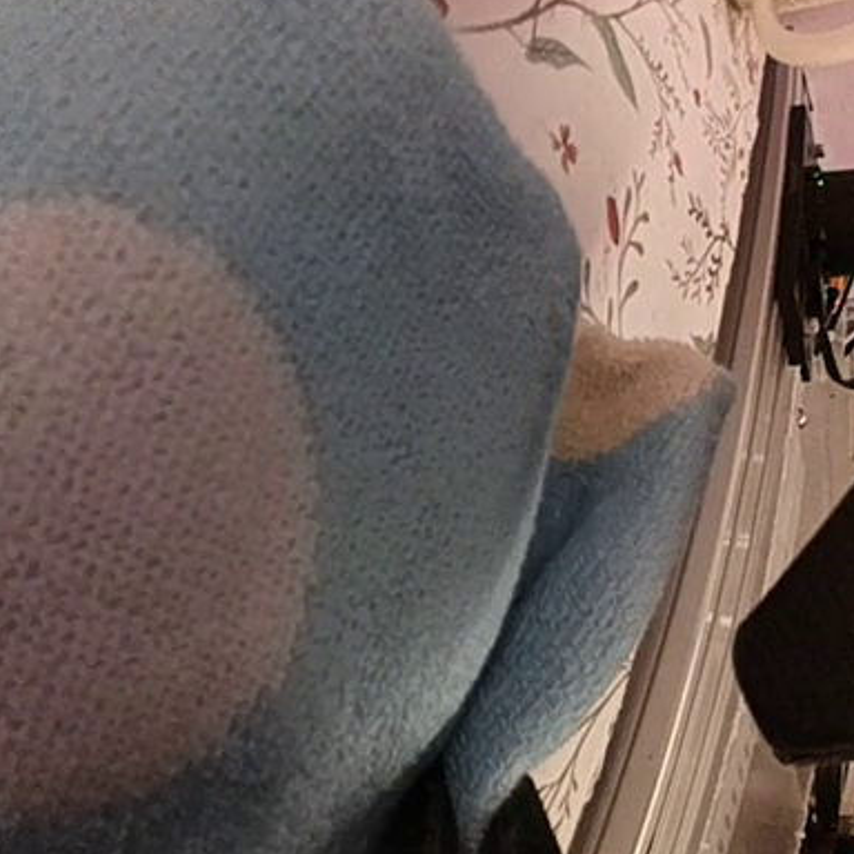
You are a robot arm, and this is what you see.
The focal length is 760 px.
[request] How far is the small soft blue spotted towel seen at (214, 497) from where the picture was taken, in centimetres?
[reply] 6 cm
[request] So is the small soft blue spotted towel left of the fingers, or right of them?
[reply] left
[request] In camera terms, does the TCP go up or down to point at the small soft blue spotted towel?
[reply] up
